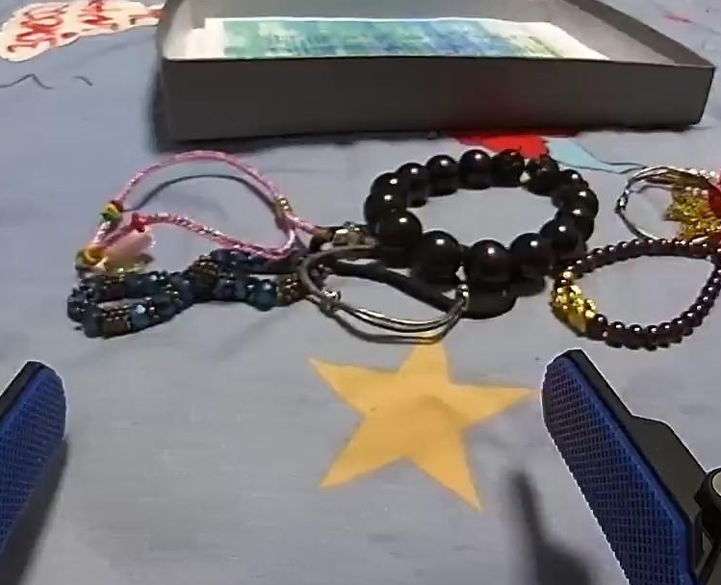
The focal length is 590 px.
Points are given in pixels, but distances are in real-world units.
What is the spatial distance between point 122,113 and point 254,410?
0.188m

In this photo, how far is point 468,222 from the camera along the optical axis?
0.680ft

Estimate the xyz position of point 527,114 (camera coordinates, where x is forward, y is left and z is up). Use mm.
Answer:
(265, -81, 82)

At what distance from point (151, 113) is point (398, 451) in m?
0.207

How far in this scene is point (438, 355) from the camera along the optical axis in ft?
0.497

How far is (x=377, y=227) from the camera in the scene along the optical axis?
18.2 centimetres

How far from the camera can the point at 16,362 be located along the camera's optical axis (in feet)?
0.429

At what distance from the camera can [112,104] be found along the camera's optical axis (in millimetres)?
263

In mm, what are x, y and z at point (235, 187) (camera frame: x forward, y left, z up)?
(214, 46, 39)

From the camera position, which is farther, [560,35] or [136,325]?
[560,35]

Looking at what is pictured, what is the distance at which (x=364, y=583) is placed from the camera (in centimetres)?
10.7

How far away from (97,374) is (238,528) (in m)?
0.053

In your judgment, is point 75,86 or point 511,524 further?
point 75,86

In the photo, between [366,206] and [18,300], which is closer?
[18,300]

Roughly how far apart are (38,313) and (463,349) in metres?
0.115

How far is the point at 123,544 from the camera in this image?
0.340ft

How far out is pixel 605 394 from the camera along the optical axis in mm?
99
